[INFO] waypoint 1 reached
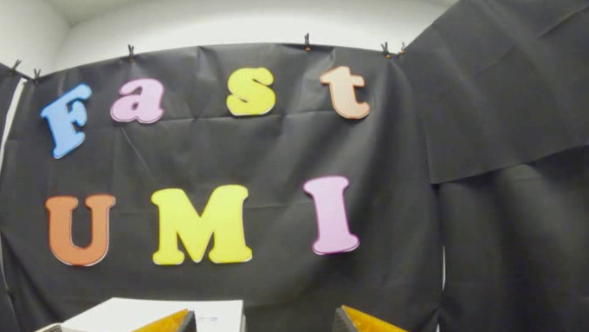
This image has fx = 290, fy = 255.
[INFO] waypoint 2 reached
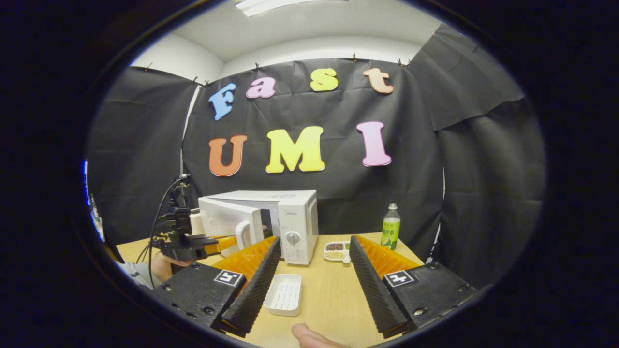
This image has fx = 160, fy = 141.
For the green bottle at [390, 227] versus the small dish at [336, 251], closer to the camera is the green bottle.
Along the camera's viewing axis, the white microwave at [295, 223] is 0.420 meters out.
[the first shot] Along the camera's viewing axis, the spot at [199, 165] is 0.952 meters out.
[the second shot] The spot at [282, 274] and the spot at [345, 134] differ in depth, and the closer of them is the spot at [282, 274].
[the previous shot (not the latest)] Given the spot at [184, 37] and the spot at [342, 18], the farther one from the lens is the spot at [342, 18].
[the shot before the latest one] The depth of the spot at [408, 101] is 1.082 meters.
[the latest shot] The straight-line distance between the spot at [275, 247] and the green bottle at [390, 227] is 0.450 meters.
